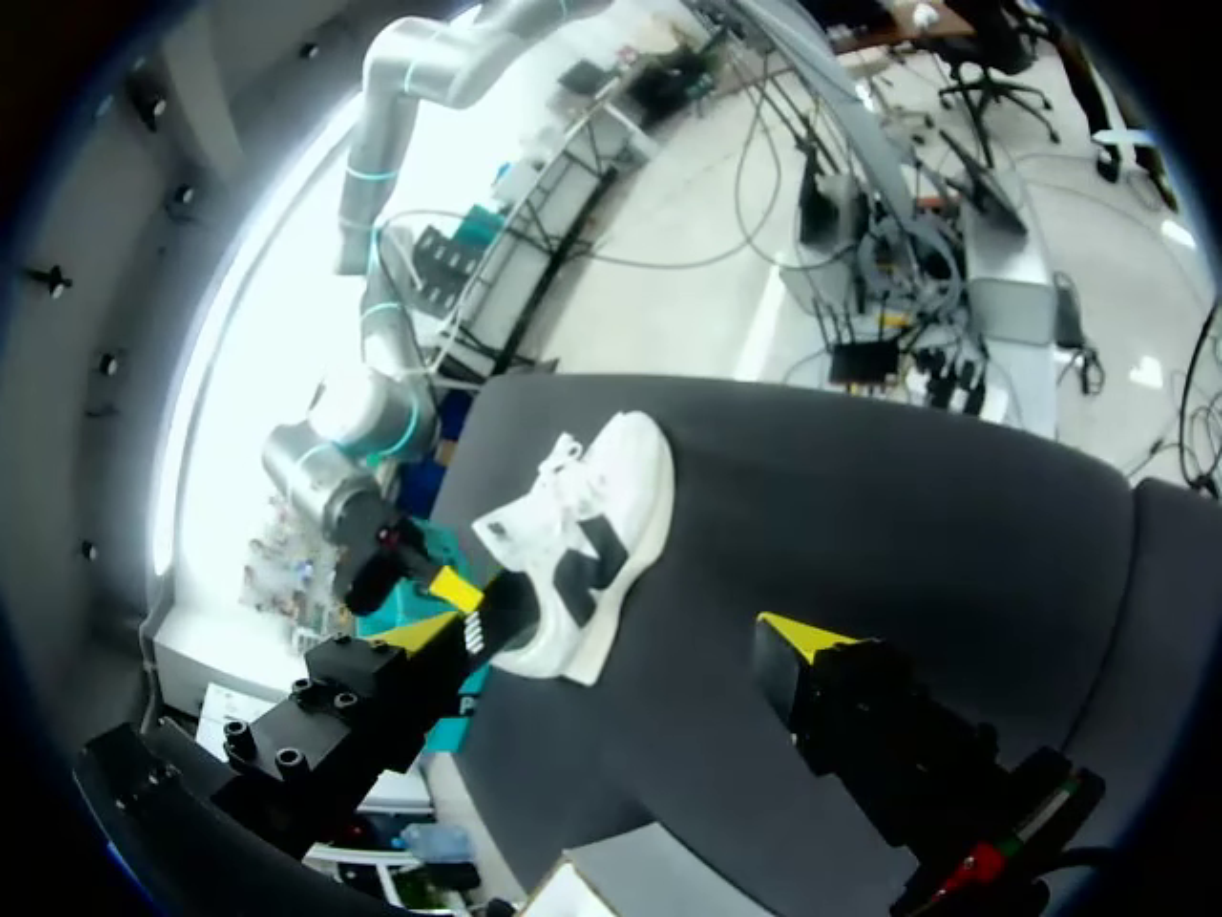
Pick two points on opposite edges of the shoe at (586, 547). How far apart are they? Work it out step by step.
True size ≈ 14.0 cm
Opposite edges: (503, 506), (638, 574)
Apparent size = √((638 − 503)² + (574 − 506)²) = 151 px
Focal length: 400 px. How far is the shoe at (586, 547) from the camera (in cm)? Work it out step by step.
Depth = focal length × true size / apparent size = 400 × 14.0 / 151 = 37.1 cm
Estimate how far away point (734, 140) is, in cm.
201.3
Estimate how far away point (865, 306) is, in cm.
88.0
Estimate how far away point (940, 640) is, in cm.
17.1
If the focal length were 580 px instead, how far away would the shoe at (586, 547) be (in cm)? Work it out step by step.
Depth = focal length × true size / apparent size = 580 × 14.0 / 151 = 53.8 cm
